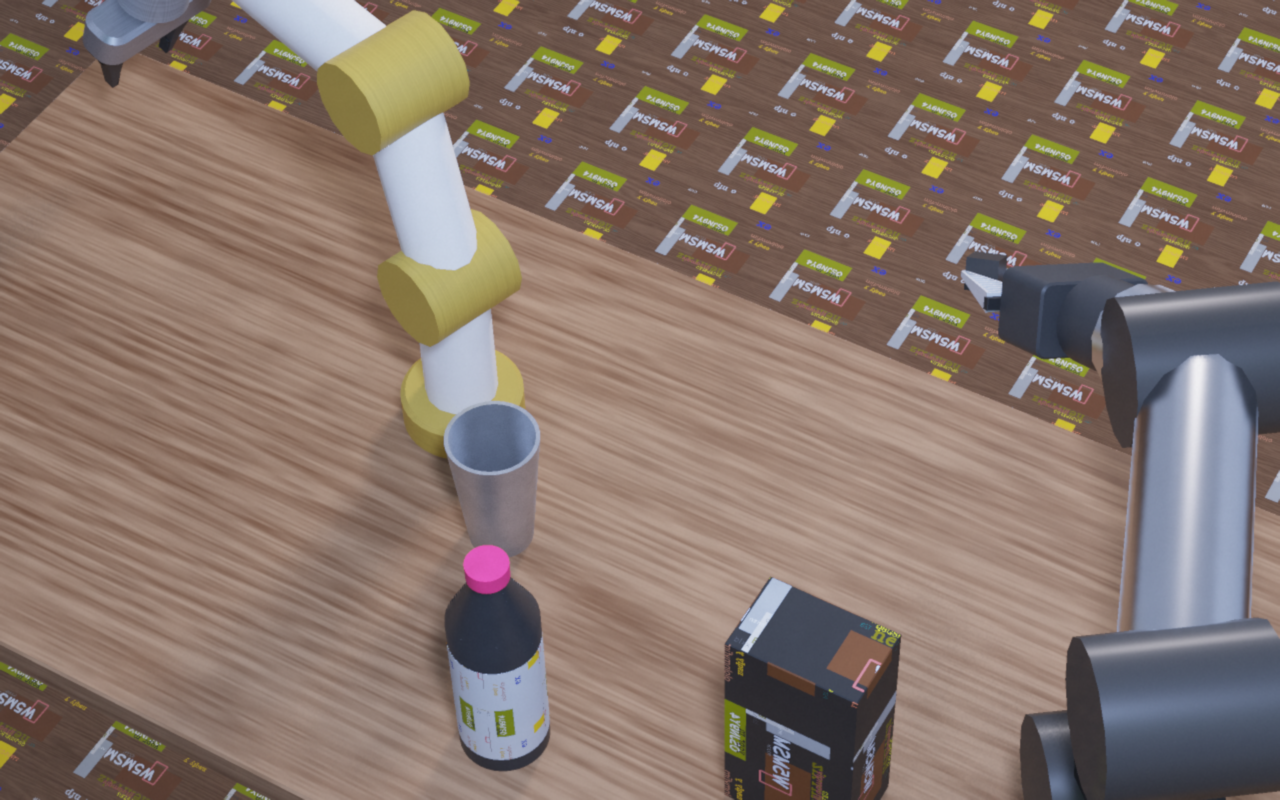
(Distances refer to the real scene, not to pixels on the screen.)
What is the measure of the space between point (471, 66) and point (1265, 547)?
1.969 meters

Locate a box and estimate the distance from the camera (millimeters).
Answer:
(808, 700), 1754 millimeters

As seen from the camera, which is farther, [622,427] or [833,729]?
[622,427]

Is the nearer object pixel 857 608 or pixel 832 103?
pixel 857 608

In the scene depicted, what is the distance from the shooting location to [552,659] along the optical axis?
1.976m

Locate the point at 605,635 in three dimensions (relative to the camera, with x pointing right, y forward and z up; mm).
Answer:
(-25, 1989, -172)

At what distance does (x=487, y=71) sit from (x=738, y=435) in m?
1.753

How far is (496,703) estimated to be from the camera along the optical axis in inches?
72.84

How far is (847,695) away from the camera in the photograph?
1730 mm

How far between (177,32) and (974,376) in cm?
140.6

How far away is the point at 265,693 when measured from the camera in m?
1.962

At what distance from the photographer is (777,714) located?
1.786 metres

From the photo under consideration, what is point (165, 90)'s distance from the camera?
237.8 cm

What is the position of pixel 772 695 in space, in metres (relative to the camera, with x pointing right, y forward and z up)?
(0.086, 1.772, -0.192)

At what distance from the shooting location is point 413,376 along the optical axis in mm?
2109

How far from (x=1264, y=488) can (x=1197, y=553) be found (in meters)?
1.721

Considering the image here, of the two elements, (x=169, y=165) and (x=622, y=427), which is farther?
(x=169, y=165)

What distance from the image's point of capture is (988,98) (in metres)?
3.711
